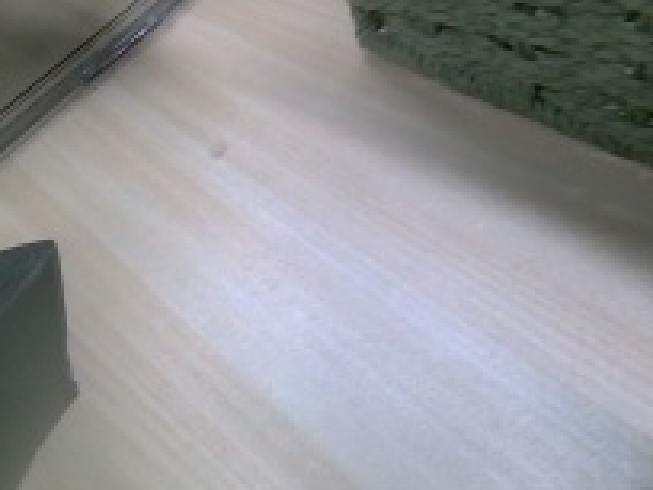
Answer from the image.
[INFO] the spot at pixel <587, 1> camera distance: 13 cm
[INFO] the spot at pixel <232, 478> z-depth: 14 cm
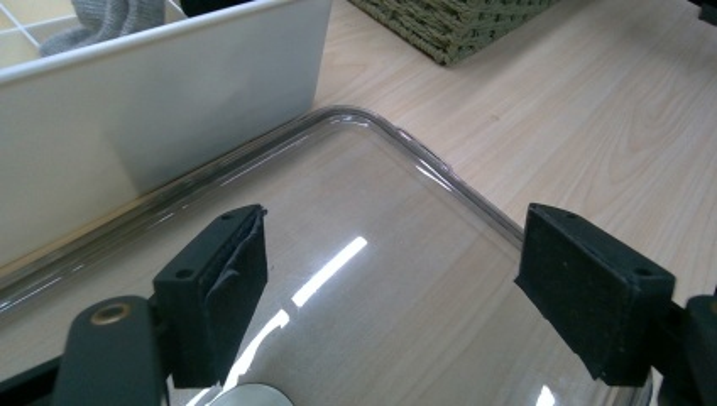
[INFO] the spot at pixel <474, 73> camera distance: 27 cm
[INFO] the spot at pixel <169, 166> z-depth: 16 cm
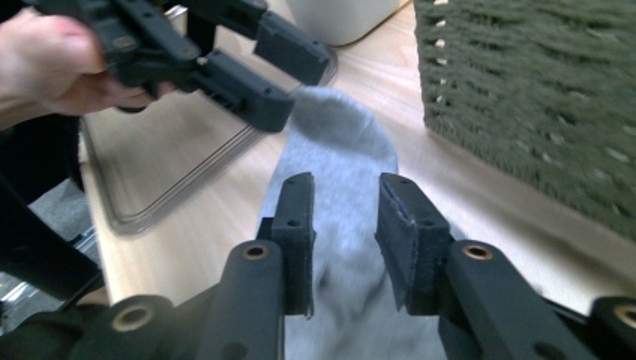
[INFO] the spot at pixel <62, 287> camera distance: 42 cm
[INFO] the spot at pixel <500, 257> z-depth: 7 cm
